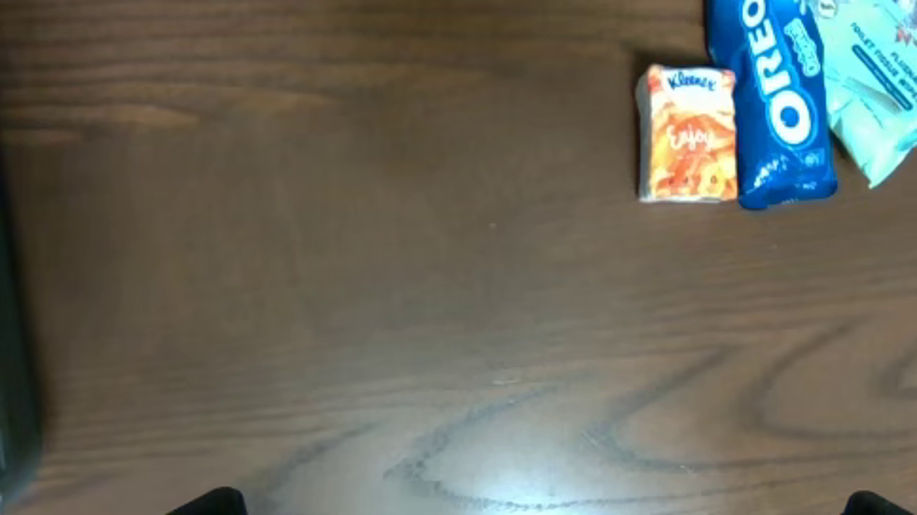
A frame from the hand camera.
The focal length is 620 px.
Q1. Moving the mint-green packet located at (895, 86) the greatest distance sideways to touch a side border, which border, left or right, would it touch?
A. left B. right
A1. A

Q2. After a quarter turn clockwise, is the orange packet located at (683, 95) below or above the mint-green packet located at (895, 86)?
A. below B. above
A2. B

